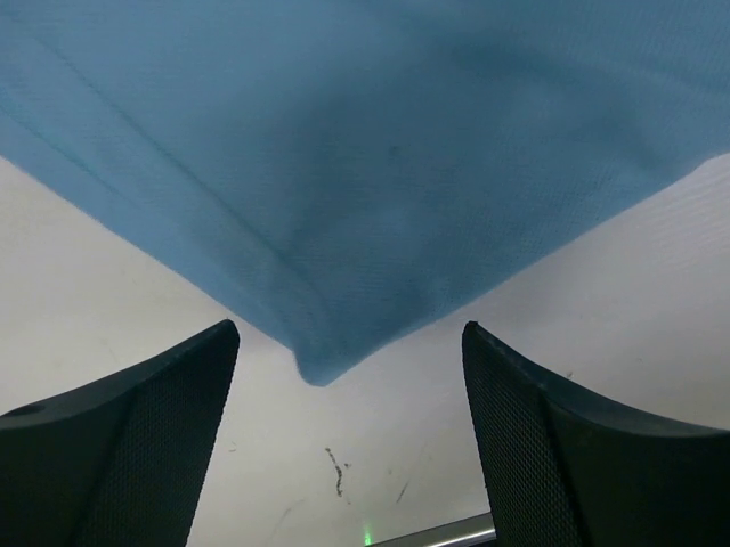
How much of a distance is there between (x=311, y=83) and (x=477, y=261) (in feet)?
0.276

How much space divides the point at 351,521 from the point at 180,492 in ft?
0.592

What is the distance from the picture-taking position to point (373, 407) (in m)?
0.208

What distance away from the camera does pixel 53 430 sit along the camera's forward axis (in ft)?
0.204

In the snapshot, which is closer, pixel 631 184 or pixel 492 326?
pixel 631 184

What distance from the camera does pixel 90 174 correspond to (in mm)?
154

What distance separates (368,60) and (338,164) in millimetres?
33

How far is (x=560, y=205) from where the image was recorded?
0.153 m

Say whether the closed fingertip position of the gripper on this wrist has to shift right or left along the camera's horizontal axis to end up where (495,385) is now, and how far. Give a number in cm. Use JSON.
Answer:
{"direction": "right", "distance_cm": 3.8}

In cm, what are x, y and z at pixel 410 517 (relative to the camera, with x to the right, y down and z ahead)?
(2.6, 13.7, 25.3)

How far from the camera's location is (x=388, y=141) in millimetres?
145

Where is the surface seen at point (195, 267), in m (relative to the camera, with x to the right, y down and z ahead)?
(-0.065, -0.004, 0.171)

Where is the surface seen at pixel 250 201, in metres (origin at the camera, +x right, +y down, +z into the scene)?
(-0.040, -0.027, 0.157)

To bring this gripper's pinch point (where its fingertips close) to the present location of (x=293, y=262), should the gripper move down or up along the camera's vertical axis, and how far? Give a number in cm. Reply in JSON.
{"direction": "up", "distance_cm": 2.2}

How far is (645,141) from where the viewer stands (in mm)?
140

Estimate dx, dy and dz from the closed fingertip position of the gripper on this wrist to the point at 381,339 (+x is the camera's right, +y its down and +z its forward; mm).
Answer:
(13, 9, 37)

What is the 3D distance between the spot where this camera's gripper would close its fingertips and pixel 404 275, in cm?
3.4

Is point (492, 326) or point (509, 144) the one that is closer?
point (509, 144)

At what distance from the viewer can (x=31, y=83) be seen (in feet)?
0.455

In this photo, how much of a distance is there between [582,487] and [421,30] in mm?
122

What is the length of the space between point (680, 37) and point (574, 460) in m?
0.127

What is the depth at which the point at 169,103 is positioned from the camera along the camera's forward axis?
0.141 m

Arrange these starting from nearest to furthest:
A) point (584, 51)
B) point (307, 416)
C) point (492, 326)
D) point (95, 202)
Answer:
1. point (584, 51)
2. point (95, 202)
3. point (492, 326)
4. point (307, 416)

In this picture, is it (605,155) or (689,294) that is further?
(689,294)

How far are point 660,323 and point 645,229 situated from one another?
4.6 cm

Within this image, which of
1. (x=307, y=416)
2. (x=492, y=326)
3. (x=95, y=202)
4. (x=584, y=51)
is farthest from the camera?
(x=307, y=416)

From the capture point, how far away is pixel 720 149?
0.143 meters
